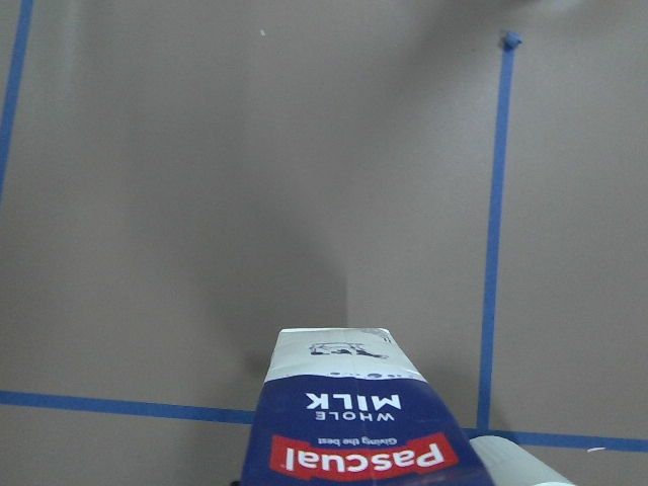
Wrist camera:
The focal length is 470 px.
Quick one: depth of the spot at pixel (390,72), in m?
around 0.391 metres
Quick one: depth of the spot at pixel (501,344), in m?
around 0.382 metres
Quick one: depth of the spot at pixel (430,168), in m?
around 0.387 metres
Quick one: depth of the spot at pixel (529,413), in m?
around 0.379 metres
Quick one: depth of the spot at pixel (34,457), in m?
around 0.354 metres
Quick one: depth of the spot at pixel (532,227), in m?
around 0.389 metres
